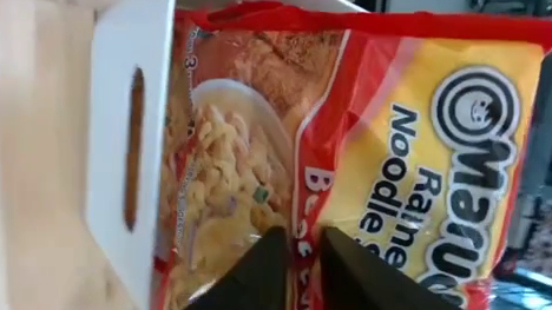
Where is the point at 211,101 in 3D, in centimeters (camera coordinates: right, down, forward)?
(-2.0, -1.6, 12.0)

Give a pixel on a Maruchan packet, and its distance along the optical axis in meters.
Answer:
(359, 166), 0.103 meters

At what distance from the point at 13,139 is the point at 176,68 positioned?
3.20 inches

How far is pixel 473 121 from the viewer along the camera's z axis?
10.0 centimetres

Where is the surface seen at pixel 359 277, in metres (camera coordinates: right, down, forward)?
(0.016, 0.024, 0.073)

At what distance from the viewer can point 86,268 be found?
18.7 cm

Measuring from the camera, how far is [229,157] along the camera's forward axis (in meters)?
0.114

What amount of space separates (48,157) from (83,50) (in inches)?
1.95

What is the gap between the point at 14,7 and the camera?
0.147 m

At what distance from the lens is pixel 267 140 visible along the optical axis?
0.359 ft

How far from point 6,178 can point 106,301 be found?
84 millimetres

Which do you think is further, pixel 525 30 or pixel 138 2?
pixel 138 2

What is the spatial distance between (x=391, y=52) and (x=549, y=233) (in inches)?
180.63

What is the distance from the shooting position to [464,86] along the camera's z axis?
0.328 feet

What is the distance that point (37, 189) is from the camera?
16.4 centimetres

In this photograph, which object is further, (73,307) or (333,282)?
(73,307)

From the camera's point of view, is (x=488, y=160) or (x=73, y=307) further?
(x=73, y=307)

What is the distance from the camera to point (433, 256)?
101 mm
